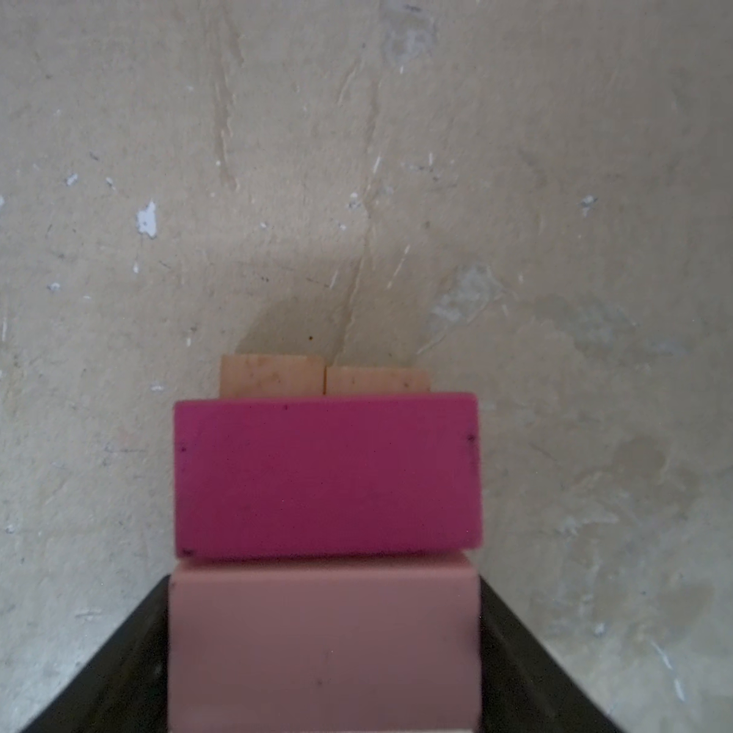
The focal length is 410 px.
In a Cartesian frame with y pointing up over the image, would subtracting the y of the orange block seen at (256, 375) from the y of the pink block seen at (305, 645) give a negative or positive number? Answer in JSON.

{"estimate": "negative"}

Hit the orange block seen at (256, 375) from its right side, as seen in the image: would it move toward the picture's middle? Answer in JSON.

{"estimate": "no"}

